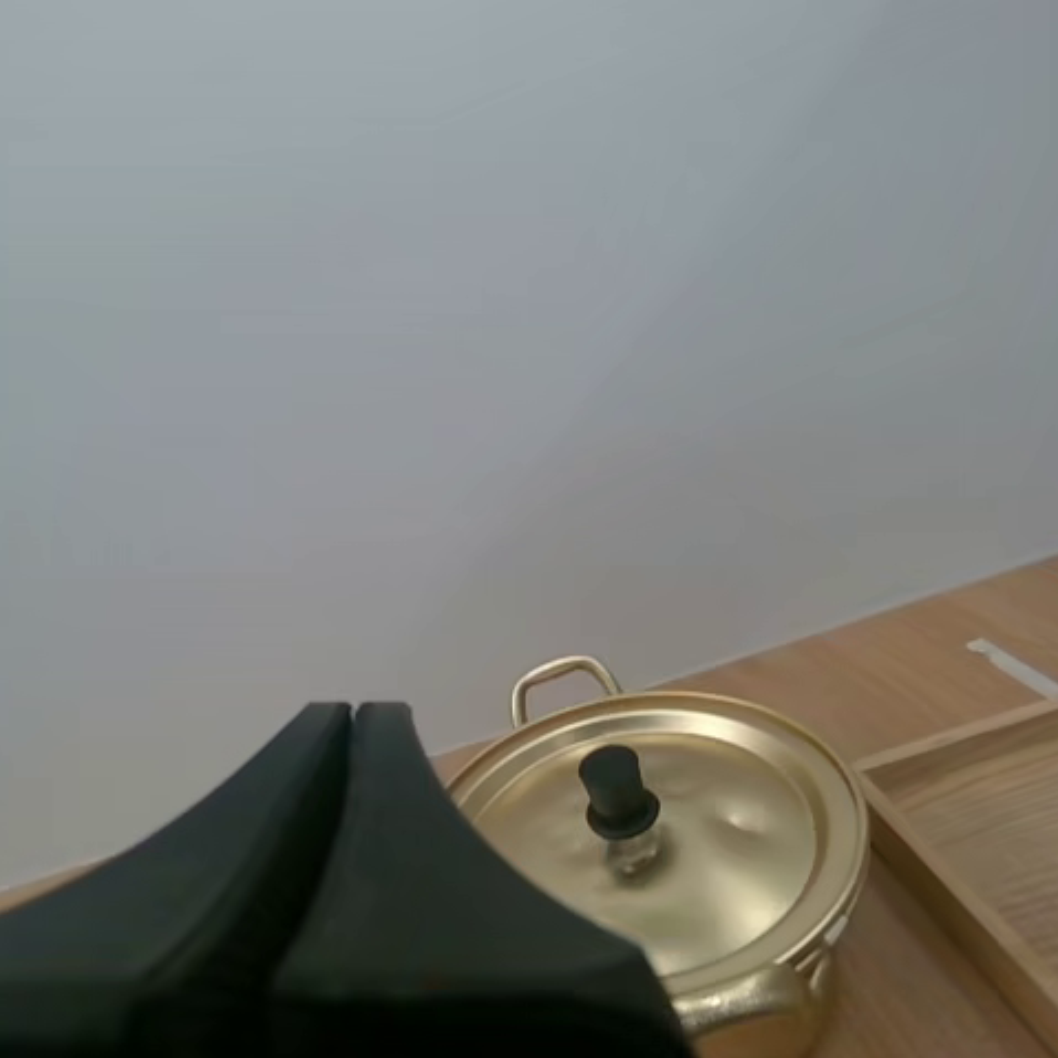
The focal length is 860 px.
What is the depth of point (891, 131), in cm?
44.9
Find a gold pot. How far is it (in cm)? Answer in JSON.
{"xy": [734, 884], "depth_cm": 28.5}
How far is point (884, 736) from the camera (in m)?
0.432
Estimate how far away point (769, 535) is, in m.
0.512
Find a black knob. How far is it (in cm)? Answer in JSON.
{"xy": [621, 811], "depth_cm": 31.2}
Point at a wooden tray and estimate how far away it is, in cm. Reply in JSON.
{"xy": [1003, 816], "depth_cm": 35.4}
